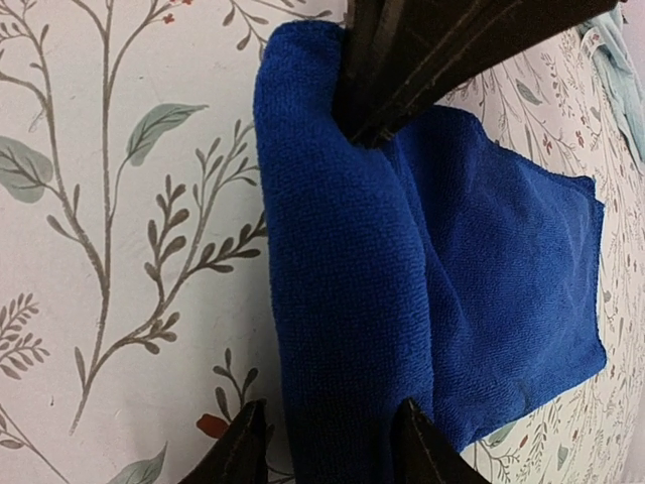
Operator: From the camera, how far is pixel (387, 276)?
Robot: Estimated at 8.0cm.
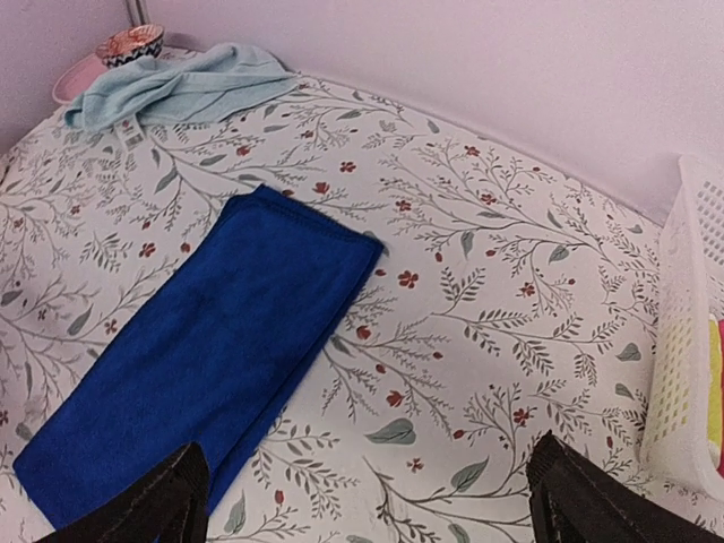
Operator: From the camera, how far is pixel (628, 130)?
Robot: Estimated at 34.4cm.
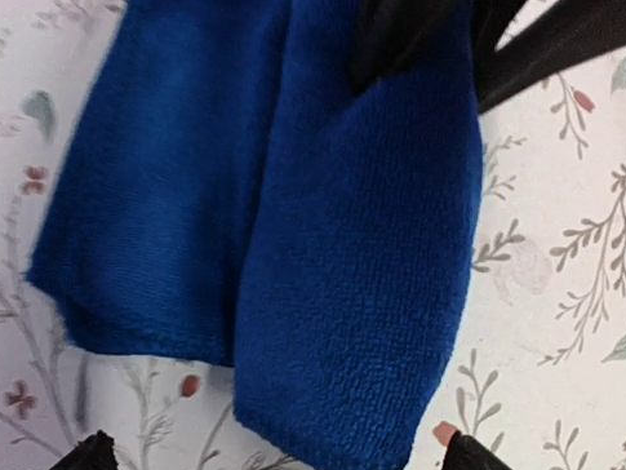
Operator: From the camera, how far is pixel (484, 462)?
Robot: Estimated at 7.8cm.
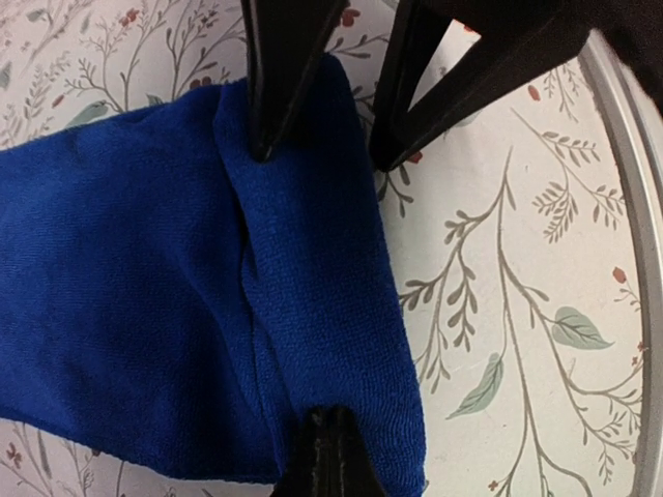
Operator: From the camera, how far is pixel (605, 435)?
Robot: Estimated at 10.1cm.
